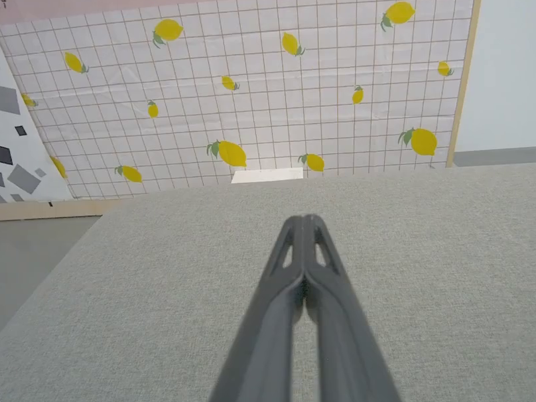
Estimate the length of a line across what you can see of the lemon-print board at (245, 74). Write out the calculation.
Real size ≈ 125.4 cm
Edges: (24, 94), (465, 55)
Size in pixels = √((465 − 24)² + (94 − 55)²) = 443 px
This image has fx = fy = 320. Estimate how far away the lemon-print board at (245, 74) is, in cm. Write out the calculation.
Distance from the camera = focal length × real size / size in pixels = 320 × 125.4 / 443 = 90.6 cm
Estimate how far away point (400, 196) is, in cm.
43.0
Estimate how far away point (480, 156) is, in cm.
119.8
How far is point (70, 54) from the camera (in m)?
0.86
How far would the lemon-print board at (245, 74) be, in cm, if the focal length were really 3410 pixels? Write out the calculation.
Distance from the camera = focal length × real size / size in pixels = 3410 × 125.4 / 443 = 965.3 cm
